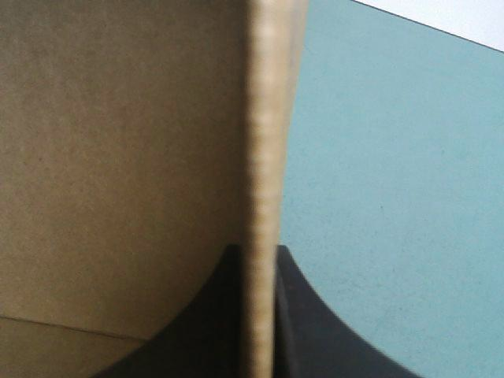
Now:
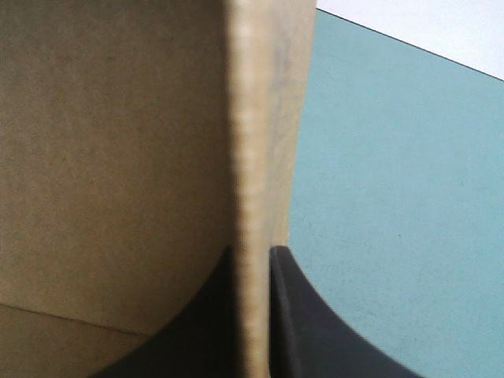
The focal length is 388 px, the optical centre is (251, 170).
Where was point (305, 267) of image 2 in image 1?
[288, 243]
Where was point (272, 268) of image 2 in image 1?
on the gripper
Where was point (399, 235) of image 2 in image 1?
[381, 207]
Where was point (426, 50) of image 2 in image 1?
[404, 18]
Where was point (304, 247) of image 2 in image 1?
[287, 224]
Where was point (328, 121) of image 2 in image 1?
[307, 96]
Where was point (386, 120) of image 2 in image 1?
[365, 93]
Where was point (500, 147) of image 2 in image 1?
[480, 114]
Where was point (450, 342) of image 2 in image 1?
[435, 309]
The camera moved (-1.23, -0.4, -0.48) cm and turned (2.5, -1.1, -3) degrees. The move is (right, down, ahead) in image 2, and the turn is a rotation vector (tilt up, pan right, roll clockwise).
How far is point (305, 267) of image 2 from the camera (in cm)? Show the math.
In image 1: (288, 243)
Lens distortion: small
Corrected for the turn = (288, 243) rotated by (-2.5, 1.1, 3) degrees = (292, 263)
Parallax in x = 292 - 305 = -13 px
Pixels from centre = 292 - 251 = 41 px
Depth = (focal length * move right - pixels from centre * move ahead) / parallax = (388 * (-1.23) - 41 * (-0.48)) / (-13) = (-477.24 - (-19.68)) / (-13) = -457.56 / (-13) = 35.2 cm
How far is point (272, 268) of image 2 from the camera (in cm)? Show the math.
In image 1: it moves with the camera, so can't triangulate
Estimated depth ~ 10.2 cm
